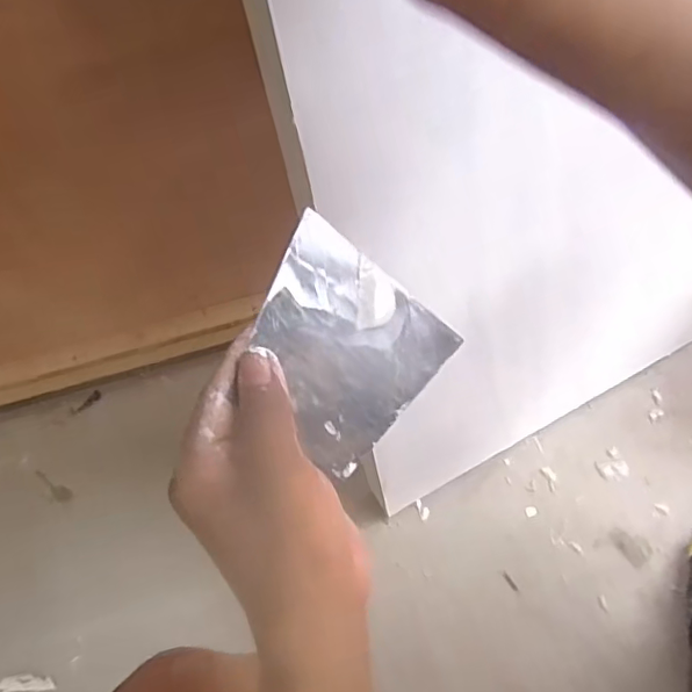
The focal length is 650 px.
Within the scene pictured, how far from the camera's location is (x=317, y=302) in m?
0.320

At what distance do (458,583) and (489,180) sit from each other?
1.704ft

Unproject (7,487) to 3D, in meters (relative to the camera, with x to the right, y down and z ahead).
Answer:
(-0.464, 0.193, 0.888)

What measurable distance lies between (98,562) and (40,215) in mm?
441

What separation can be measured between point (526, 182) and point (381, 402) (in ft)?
0.975

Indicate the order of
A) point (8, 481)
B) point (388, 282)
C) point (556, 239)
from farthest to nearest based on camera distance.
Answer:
point (8, 481)
point (556, 239)
point (388, 282)

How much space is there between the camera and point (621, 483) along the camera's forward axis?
85.3 cm

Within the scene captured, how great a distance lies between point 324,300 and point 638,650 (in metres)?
0.679

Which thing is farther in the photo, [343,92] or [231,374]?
[343,92]

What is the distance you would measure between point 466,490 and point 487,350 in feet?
0.791

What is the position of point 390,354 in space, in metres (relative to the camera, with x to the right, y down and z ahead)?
(0.023, 0.005, 0.335)

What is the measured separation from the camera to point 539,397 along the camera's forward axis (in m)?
0.840

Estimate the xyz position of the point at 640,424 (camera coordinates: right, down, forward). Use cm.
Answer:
(40.5, 10.8, 89.2)

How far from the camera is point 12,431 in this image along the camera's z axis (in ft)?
3.005

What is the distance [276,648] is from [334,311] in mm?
154

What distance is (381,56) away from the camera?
401mm

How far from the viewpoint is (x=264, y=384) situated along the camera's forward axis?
29.3 cm

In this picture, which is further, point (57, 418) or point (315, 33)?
point (57, 418)

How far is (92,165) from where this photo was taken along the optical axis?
25.64 inches

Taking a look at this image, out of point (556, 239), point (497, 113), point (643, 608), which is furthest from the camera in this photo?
point (643, 608)

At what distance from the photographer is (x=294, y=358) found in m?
0.314

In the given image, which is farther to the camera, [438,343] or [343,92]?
[343,92]

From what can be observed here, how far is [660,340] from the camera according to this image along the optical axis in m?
0.910
